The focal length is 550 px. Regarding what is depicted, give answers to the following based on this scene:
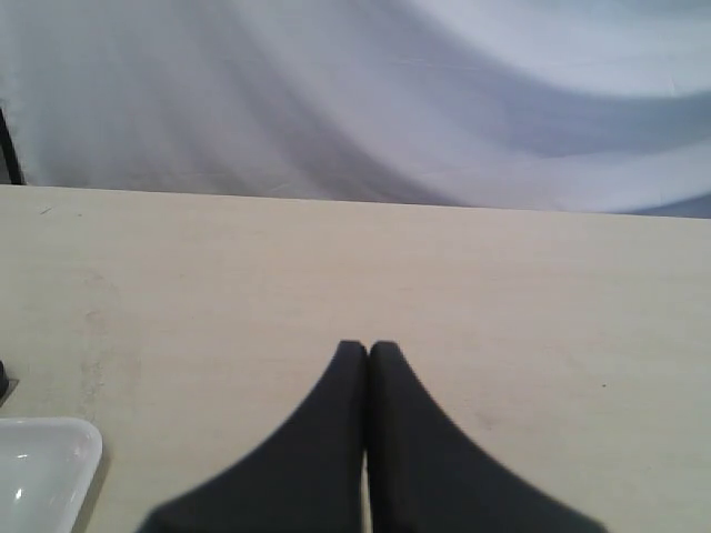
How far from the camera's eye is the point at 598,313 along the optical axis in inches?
20.31

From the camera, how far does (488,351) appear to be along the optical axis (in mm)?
458

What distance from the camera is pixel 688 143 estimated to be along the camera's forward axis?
4.184 feet

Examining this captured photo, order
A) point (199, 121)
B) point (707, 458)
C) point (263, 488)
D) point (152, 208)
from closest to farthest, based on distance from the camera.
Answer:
point (263, 488), point (707, 458), point (152, 208), point (199, 121)

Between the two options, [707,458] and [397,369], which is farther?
[707,458]

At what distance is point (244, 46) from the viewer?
1112 mm

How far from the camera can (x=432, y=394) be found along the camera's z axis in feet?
1.339

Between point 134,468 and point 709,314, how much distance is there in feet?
1.668

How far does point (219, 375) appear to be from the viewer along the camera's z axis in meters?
0.418

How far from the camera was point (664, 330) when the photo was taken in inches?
19.54

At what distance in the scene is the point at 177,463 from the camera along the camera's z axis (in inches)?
13.65

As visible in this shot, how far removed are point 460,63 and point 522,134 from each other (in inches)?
8.99

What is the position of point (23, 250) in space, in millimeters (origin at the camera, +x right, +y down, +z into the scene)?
(-343, 6, 574)

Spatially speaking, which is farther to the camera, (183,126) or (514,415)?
(183,126)

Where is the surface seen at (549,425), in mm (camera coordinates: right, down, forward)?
(137, 127, 387)

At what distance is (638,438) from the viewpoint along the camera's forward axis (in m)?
0.381

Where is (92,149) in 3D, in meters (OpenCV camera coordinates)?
(-0.578, -0.210, 1.220)

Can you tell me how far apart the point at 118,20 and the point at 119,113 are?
0.193 m

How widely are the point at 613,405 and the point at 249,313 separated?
303mm

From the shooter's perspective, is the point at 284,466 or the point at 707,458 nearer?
the point at 284,466

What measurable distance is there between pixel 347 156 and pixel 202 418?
3.071 ft

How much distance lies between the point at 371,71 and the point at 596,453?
944 mm

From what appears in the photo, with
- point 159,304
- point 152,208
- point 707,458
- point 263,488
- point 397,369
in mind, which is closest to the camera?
point 263,488
